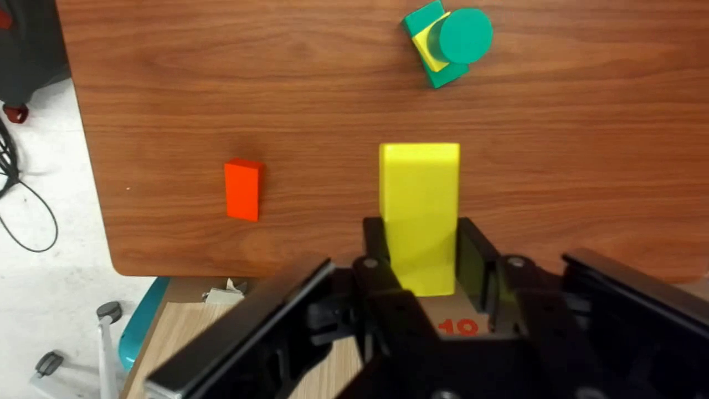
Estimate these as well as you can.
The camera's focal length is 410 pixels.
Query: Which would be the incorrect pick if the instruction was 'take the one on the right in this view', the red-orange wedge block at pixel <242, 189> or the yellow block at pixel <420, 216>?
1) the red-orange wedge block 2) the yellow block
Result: 1
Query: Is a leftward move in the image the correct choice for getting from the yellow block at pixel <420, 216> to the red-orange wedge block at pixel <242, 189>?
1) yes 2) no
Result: 1
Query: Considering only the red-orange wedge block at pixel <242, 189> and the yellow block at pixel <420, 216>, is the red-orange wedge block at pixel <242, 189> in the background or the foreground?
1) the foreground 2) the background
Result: 2
